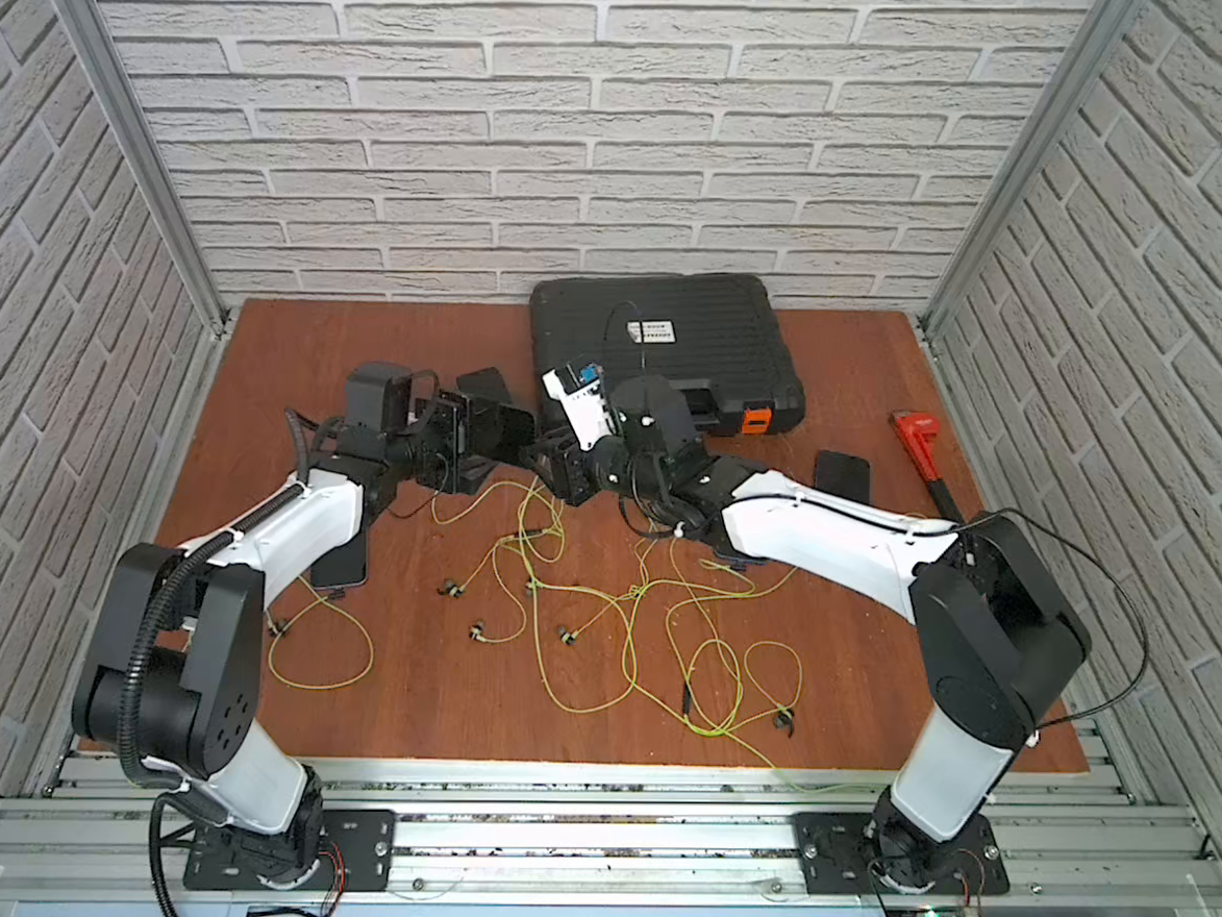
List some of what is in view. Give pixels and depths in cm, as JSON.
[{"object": "aluminium rail frame", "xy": [733, 829], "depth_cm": 78.8}, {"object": "red pipe wrench", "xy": [918, 428], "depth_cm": 107.7}]
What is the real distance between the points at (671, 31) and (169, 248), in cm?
77.1
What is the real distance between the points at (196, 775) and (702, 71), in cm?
91.1
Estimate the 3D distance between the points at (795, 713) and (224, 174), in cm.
101.9
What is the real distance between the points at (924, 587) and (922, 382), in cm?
77.3
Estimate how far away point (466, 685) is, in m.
0.867
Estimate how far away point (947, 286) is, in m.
1.197
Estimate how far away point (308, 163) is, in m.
1.060
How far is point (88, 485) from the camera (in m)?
0.931
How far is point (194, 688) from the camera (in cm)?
45.4
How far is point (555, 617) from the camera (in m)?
0.921
